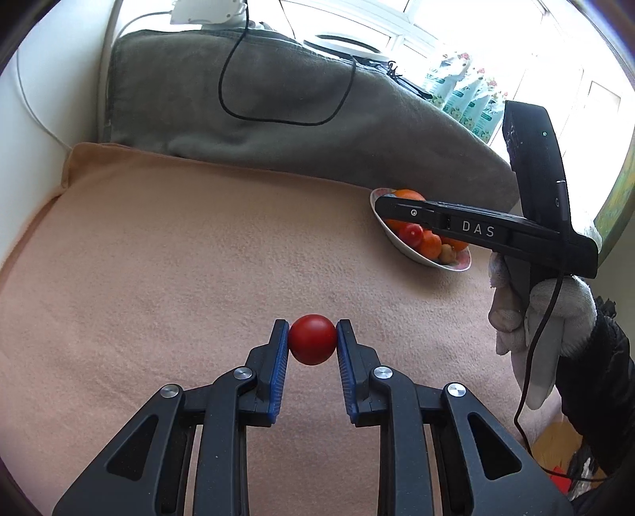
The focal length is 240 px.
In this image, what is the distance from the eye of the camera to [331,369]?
0.162 metres

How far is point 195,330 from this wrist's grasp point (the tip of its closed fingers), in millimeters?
84

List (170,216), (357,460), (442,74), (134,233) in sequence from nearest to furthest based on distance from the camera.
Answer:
1. (357,460)
2. (134,233)
3. (170,216)
4. (442,74)

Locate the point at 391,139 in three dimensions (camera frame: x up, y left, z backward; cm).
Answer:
(17.6, -11.0, -30.2)

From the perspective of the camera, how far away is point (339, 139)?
0.950 feet

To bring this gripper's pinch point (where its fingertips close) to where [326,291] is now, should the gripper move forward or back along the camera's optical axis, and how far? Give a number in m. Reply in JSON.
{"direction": "forward", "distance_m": 0.087}

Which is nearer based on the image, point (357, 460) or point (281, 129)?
point (357, 460)

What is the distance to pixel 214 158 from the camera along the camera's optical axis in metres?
0.285

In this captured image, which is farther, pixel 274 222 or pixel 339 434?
pixel 274 222

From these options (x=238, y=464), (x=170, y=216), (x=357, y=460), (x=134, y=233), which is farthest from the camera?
(x=170, y=216)

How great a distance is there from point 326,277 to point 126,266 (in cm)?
18.1

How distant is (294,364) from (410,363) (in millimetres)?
99

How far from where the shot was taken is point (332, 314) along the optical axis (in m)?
0.201

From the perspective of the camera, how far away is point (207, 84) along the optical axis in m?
0.220

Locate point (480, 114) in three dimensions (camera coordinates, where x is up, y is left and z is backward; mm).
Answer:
(385, -434, -432)

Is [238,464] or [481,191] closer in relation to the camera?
[238,464]

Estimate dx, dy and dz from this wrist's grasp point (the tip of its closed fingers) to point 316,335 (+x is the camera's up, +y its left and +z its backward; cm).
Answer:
(0.2, -0.2, 2.2)

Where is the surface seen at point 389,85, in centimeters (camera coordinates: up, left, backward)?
(24.3, -10.4, -25.6)

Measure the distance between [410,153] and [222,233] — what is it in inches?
11.58

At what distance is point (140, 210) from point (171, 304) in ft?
0.414

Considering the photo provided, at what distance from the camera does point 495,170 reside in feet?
1.201

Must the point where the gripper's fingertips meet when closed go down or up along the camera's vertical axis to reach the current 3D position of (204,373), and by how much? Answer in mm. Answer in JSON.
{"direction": "down", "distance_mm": 34}

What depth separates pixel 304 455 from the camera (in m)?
0.112

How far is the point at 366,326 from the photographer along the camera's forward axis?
8.01 inches

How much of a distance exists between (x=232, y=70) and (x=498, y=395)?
47.0cm

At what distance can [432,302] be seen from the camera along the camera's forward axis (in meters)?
0.252

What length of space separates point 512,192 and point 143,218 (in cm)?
67.7
